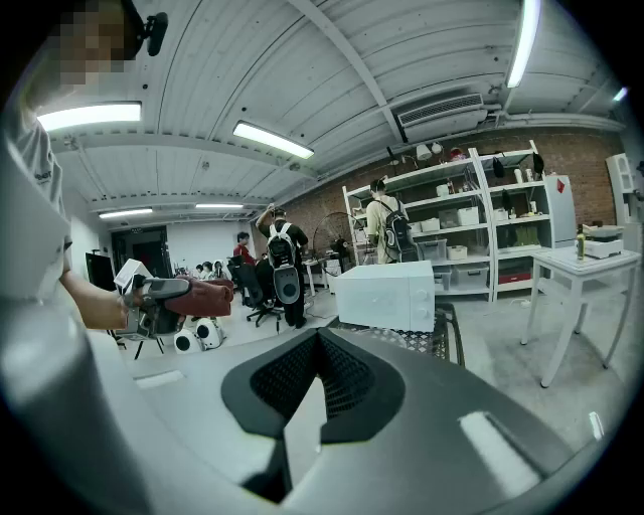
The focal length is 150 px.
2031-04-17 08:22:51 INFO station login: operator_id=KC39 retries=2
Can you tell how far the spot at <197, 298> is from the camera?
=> About 0.22 m
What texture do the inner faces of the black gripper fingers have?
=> A fine grid-like texture
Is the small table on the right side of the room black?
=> No, it's white.
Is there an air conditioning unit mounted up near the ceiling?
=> Yes, there is an air conditioning unit near the ceiling.
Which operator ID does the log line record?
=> KC39
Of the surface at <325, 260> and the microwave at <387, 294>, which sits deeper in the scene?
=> The surface at <325, 260>
